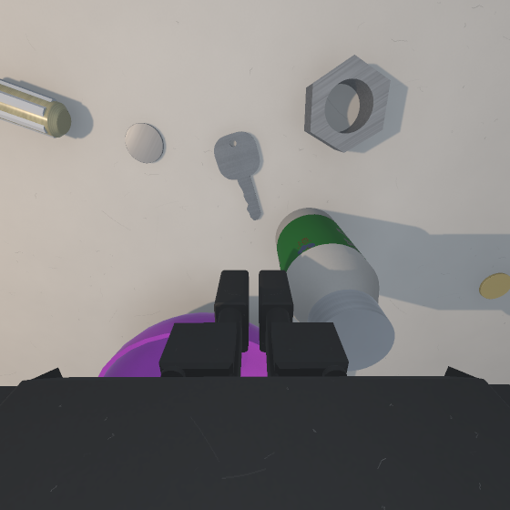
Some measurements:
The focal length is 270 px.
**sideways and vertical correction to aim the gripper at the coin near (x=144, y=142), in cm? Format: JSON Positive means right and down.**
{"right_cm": -6.6, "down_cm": -5.2}

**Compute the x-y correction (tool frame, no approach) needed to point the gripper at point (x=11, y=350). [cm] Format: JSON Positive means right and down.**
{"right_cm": -21.4, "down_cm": 11.7}

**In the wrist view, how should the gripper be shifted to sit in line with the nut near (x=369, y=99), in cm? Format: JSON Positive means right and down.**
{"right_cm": 6.1, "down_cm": -7.4}

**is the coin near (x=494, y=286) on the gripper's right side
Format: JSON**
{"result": true}

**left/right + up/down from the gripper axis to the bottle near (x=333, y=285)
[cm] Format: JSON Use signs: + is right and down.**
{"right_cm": 3.2, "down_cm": -0.3}

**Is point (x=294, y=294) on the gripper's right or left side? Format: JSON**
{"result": "right"}

